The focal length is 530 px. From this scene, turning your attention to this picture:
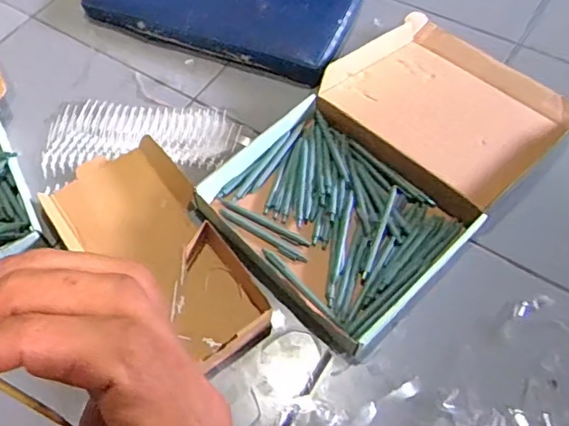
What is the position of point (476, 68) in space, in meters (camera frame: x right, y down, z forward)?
(0.311, -0.238, 0.897)

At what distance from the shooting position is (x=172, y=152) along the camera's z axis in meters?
0.820

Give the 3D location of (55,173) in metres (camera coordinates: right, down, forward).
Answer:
(-0.358, -0.062, 0.797)

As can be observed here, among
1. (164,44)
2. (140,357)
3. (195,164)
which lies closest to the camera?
(140,357)

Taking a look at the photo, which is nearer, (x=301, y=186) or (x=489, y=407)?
(x=489, y=407)

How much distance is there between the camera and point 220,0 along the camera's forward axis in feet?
3.083

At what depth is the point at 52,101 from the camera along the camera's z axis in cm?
86.0

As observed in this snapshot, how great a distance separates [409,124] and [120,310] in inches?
27.79

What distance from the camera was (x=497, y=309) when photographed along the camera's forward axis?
0.722 meters

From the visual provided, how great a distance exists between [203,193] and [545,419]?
48.6 centimetres

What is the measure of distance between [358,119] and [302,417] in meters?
0.426

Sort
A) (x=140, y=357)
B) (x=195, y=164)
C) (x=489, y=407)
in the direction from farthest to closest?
1. (x=195, y=164)
2. (x=489, y=407)
3. (x=140, y=357)

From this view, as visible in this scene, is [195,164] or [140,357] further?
[195,164]

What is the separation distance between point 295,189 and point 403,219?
0.160 m

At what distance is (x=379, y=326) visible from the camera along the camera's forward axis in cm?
67.9

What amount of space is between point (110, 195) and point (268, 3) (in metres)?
0.448

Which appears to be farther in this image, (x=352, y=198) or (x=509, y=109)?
(x=509, y=109)

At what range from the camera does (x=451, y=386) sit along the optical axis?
25.40 inches

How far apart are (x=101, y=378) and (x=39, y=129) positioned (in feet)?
2.640

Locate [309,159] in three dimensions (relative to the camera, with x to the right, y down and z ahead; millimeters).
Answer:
(36, -80, 792)

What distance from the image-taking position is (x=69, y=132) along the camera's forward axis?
2.736 feet

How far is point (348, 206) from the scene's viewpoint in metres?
0.754

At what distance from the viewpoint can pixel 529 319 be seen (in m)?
0.700
